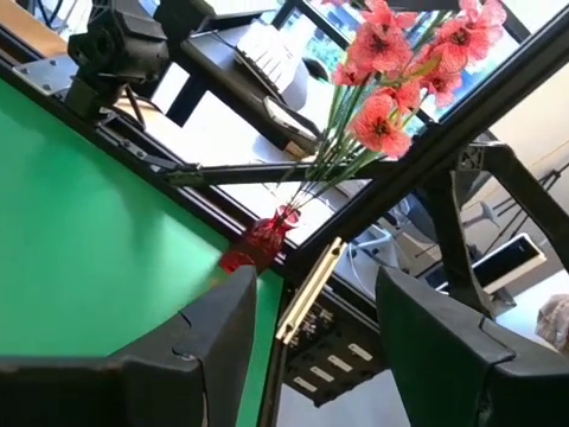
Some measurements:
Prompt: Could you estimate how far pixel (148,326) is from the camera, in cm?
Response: I'd say 37.3 centimetres.

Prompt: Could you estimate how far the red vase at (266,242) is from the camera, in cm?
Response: I'd say 51.7 centimetres.

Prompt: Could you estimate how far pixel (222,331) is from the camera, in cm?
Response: I'd say 7.1 centimetres.

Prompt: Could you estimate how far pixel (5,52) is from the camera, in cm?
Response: I'd say 48.1 centimetres.

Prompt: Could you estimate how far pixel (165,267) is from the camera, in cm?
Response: I'd say 43.5 centimetres.

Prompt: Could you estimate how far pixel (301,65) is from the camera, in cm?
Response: I'd say 117.1 centimetres.

